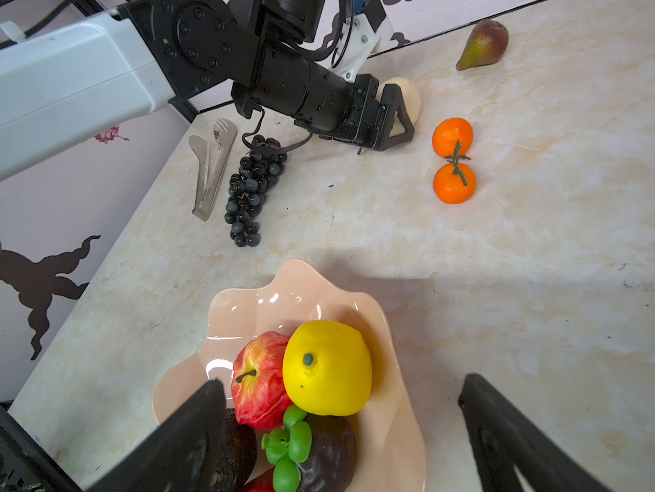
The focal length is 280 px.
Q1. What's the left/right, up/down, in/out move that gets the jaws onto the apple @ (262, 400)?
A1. The hand-frame displacement from the fingertips to the apple @ (262, 400) is 60 mm left, 117 mm down and 75 mm forward.

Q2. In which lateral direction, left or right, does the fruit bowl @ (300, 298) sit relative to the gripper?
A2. Aligning the TCP with the fruit bowl requires a shift to the left.

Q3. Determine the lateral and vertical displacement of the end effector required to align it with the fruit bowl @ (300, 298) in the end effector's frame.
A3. To center the fruit bowl @ (300, 298) on the tool axis, the gripper moves 39 mm left and 94 mm down.

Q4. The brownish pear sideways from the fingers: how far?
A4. The left/right displacement of the brownish pear relative to the tool tip is 191 mm right.

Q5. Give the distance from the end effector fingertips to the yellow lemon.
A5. The yellow lemon is located 87 mm from the end effector's fingertips.

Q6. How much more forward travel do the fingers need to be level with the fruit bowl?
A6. In the pointing direction, the distance still to close between the jaws and the fruit bowl is 161 mm.

